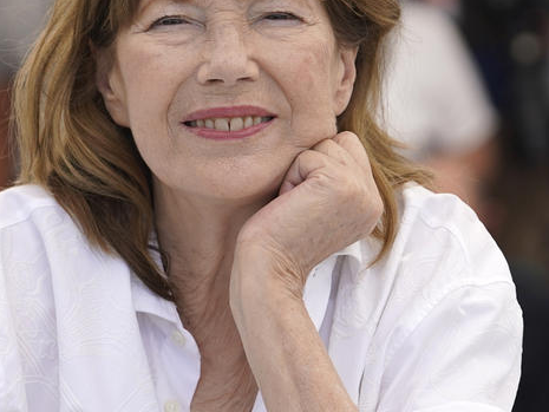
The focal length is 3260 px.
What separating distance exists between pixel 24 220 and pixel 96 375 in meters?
0.25

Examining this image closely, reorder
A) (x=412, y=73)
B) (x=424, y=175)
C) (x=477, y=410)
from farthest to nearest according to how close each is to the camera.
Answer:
(x=412, y=73), (x=424, y=175), (x=477, y=410)

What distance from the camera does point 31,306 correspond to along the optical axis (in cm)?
399

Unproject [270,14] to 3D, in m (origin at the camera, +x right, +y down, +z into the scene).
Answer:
(0.00, -0.23, 3.95)

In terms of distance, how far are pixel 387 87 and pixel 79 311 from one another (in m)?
0.86

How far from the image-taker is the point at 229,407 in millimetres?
4078

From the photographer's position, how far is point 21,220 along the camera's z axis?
13.4 ft

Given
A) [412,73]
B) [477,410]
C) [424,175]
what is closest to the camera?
[477,410]

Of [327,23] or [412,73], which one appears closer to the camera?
[327,23]

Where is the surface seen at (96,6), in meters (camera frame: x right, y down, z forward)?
(-0.23, -0.25, 4.14)

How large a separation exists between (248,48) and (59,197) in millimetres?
397

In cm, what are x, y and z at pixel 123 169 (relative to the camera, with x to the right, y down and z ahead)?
(-20, -5, 427)

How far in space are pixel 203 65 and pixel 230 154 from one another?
128 mm

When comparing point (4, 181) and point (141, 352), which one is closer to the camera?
point (141, 352)

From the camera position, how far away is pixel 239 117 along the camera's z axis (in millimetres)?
3959

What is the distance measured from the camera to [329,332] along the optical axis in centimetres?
402

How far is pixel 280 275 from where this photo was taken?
3833mm

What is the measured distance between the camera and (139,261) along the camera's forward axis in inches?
162

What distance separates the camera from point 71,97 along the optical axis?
427 centimetres

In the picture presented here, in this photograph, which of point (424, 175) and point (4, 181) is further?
point (4, 181)

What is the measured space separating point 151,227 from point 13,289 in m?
0.31

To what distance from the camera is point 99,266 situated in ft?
13.3

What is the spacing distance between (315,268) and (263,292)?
24 centimetres
